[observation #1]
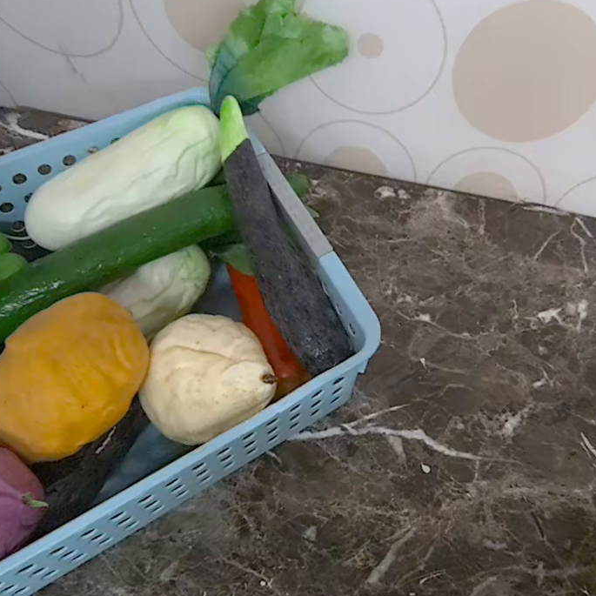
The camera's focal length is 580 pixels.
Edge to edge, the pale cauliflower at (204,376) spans 7 cm.
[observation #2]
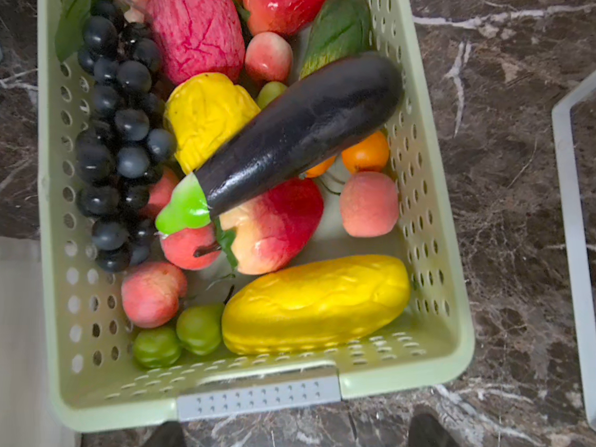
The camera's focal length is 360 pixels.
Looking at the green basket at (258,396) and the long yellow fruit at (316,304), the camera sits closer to the green basket.
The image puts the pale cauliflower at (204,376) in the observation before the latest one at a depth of 31 cm.
